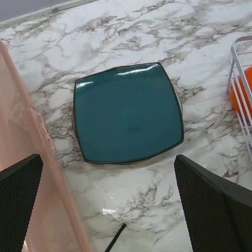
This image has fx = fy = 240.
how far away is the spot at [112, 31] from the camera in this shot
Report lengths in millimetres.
552
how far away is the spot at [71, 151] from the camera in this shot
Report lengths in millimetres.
441
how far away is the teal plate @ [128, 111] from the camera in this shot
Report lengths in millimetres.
427
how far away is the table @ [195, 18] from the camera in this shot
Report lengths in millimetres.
547
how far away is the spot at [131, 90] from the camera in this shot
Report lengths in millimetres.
441
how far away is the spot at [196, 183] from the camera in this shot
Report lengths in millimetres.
110
